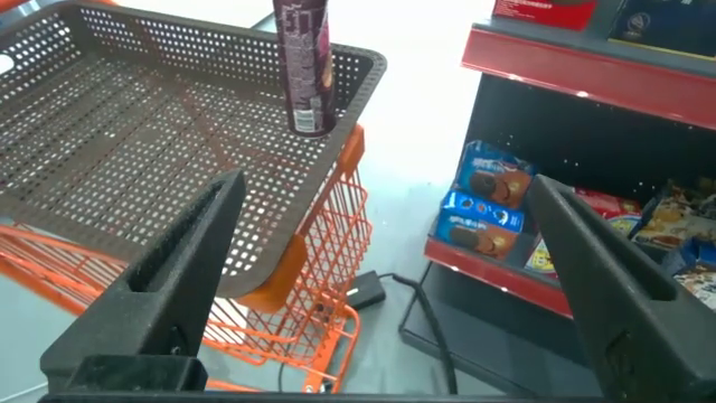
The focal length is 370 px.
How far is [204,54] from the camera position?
55.5 cm

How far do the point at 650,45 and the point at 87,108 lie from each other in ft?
2.318

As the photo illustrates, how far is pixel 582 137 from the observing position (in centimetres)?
69.4

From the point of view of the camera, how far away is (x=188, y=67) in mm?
577

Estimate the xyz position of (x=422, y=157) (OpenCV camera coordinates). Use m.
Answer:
(0.271, -0.203, 1.514)

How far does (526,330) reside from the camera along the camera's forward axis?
103.3 cm

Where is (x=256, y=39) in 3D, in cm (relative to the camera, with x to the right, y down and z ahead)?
(-13.6, -23.2, 51.5)

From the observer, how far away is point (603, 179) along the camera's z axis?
2.268ft

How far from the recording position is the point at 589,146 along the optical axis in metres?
0.691

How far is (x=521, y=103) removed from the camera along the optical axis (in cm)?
74.5

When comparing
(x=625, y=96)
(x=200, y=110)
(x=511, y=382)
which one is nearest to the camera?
(x=625, y=96)

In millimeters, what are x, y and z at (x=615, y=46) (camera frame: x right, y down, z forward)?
(269, -166, 382)

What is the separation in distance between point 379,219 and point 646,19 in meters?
1.034

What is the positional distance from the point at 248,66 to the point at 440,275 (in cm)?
83.1

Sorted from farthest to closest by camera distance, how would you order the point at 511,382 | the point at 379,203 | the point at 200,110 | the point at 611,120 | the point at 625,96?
the point at 379,203, the point at 511,382, the point at 611,120, the point at 200,110, the point at 625,96

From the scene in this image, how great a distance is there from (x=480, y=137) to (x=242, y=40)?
0.525 metres

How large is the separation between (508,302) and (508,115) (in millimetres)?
577

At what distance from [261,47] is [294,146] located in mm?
158

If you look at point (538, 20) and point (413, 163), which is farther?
point (413, 163)

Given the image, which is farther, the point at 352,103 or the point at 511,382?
the point at 511,382

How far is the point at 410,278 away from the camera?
1185 millimetres

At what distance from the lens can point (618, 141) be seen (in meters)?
0.667

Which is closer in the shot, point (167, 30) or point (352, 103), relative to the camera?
point (352, 103)
